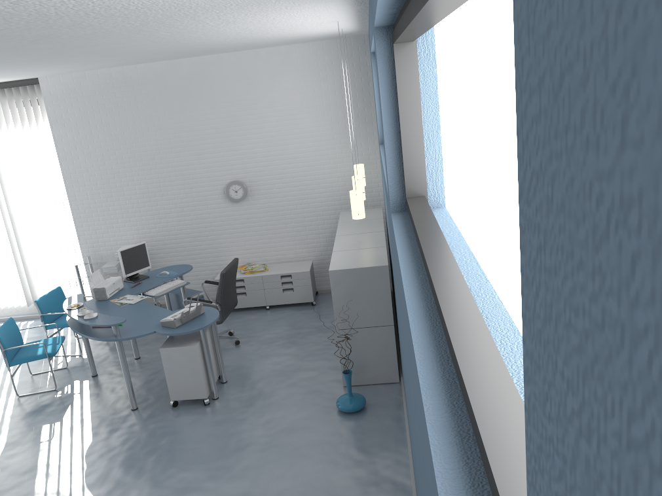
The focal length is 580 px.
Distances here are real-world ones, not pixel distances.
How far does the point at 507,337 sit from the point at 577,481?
149cm

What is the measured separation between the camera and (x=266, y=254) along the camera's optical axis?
306 inches

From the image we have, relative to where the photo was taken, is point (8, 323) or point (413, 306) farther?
point (8, 323)

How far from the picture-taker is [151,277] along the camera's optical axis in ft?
22.5

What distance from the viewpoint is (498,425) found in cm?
107

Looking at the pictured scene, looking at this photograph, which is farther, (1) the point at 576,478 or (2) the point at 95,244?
(2) the point at 95,244

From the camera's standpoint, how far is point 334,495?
13.1 feet

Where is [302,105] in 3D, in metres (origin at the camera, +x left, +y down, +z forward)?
(0.35, -1.77, 7.18)

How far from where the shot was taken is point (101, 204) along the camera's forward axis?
7712 mm

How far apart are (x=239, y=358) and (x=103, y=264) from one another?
291cm

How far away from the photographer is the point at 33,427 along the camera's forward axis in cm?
535

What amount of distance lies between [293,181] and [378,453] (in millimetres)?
3994

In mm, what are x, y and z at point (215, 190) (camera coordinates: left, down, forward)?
(1501, -746, 7562)

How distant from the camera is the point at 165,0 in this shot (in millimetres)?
2835

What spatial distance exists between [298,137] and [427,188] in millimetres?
4409

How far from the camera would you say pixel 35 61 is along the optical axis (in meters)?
5.17

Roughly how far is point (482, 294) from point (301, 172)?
18.7ft

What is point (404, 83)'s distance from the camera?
2919 millimetres

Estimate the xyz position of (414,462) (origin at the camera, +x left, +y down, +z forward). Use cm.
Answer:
(-47, 119, 323)

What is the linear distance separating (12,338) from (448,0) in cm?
620

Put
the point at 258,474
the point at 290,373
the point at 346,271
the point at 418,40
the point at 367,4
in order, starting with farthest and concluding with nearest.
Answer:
the point at 290,373 > the point at 346,271 > the point at 258,474 > the point at 367,4 > the point at 418,40

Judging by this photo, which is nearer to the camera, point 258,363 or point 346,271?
point 346,271

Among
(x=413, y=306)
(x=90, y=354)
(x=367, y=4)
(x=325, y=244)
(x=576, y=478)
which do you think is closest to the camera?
(x=576, y=478)
